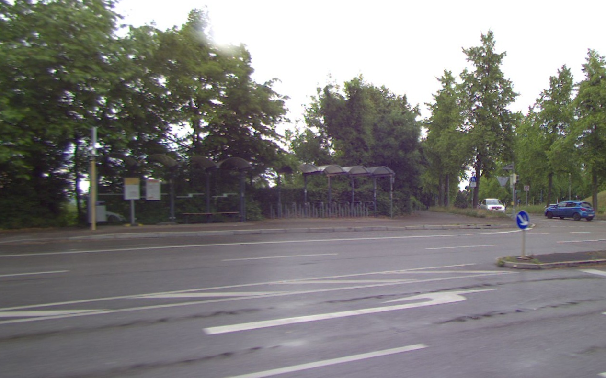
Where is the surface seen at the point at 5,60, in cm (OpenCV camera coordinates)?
(-1039, -436, 1848)

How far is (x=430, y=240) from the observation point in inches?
578

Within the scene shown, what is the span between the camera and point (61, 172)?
1969 cm

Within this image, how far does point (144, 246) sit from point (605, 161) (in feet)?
121

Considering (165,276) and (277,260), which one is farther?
(277,260)

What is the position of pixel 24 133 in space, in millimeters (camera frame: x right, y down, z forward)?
(-10762, -2081, 20233)

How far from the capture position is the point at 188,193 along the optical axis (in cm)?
2157

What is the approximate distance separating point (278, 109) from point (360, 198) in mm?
7325

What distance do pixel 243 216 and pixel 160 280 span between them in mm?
14521

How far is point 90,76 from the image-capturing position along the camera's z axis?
706 inches

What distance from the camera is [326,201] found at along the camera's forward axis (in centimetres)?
2691

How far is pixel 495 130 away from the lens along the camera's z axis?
108 ft

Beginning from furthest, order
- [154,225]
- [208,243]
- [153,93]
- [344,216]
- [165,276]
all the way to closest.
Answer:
[344,216], [153,93], [154,225], [208,243], [165,276]

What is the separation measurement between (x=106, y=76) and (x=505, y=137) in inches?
1068

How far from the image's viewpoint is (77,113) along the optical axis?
18.2 meters

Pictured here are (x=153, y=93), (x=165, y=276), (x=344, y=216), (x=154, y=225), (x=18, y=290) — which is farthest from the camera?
(x=344, y=216)

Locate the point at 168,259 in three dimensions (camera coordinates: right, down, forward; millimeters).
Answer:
(-2840, 1458, 10637)

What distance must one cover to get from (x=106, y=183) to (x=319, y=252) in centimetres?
1291

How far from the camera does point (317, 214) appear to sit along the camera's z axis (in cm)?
2508

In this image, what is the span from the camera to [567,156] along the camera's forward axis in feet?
121

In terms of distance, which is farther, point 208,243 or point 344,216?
point 344,216

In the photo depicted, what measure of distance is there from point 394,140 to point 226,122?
1180 centimetres

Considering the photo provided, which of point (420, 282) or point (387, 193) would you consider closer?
point (420, 282)
